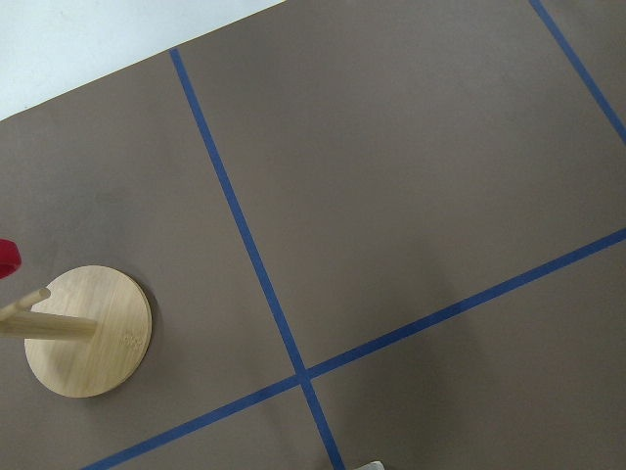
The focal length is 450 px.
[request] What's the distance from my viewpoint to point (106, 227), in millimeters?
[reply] It's 478 mm away.
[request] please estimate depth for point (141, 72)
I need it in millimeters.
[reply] Maybe 519 mm.
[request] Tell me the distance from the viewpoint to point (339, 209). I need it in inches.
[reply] About 18 in.
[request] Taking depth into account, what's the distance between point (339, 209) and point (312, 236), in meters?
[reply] The distance is about 0.04 m.
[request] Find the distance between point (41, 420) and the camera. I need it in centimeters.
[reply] It's 44 cm away.
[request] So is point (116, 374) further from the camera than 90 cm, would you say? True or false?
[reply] false
